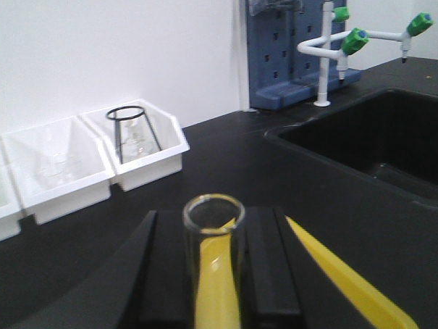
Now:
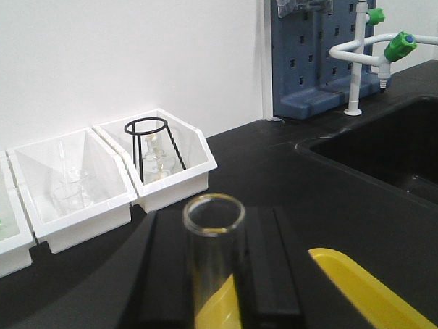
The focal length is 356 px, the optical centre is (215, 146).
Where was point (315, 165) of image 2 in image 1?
[280, 149]
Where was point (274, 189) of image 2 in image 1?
[241, 170]
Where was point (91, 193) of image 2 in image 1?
[74, 171]
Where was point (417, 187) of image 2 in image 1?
[384, 174]
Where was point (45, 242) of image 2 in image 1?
[33, 214]
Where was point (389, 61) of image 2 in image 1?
[345, 55]
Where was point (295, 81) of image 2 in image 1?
[269, 75]
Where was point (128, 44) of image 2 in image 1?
[110, 39]
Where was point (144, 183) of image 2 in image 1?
[122, 163]
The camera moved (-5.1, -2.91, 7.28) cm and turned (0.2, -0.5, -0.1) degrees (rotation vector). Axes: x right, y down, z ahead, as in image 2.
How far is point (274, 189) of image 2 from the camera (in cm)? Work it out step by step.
Match in image 1: (241, 170)
Lens distortion: small
Without the rotation = (241, 170) rotated by (-0.2, 0.5, 0.1) degrees = (244, 171)
Shift in x = 244 - 274 = -30 px
Pixels from centre = 244 - 215 = 29 px
Depth = (focal length * move right - pixels from centre * move ahead) / shift = (356 * (-5.1) - 29 * 7.28) / (-30) = (-1815.6 - 211.12) / (-30) = -2026.72 / (-30) = 67.6 cm
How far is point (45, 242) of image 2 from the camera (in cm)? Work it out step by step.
Match in image 1: (33, 214)
Lens distortion: small
Without the rotation = (33, 214) rotated by (-0.2, 0.5, 0.1) degrees = (37, 215)
Shift in y = 215 - 242 = -27 px
Pixels from centre = 215 - 146 = 69 px
Depth = (focal length * move down - pixels from centre * move ahead) / shift = (356 * (-2.91) - 69 * 7.28) / (-27) = (-1035.96 - 502.32) / (-27) = -1538.28 / (-27) = 57.0 cm
